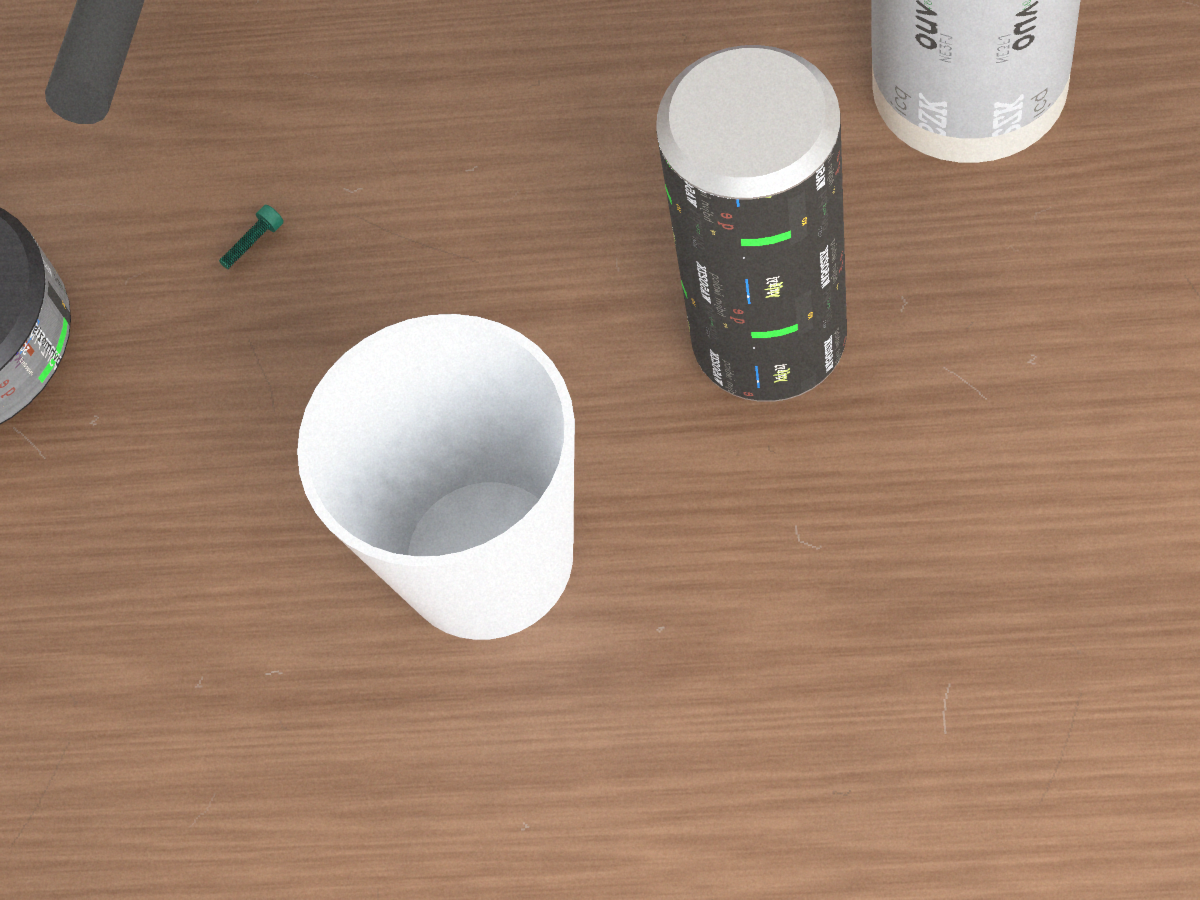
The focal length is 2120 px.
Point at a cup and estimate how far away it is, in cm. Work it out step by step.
Position in the image: (448, 469)
Edge pixels: (344, 354), (571, 567)
Size in the image = √((571 − 344)² + (567 − 354)²) = 311 px
True size ≈ 10.2 cm
Distance = focal length × true size / size in the image = 2120 × 10.2 / 311 = 69.5 cm
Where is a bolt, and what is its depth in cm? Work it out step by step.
Position in the image: (253, 234)
Edge pixels: (222, 265), (276, 211)
Size in the image = √((276 − 222)² + (265 − 211)²) = 76 px
True size ≈ 2.8 cm
Distance = focal length × true size / size in the image = 2120 × 2.8 / 76 = 78.1 cm
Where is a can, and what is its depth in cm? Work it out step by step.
Position in the image: (757, 218)
Edge pixels: (674, 237), (842, 209)
Size in the image = √((842 − 674)² + (237 − 209)²) = 170 px
True size ≈ 5.1 cm
Distance = focal length × true size / size in the image = 2120 × 5.1 / 170 = 63.6 cm
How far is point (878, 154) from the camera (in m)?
0.753
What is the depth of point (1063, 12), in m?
0.689
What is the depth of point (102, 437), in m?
0.740
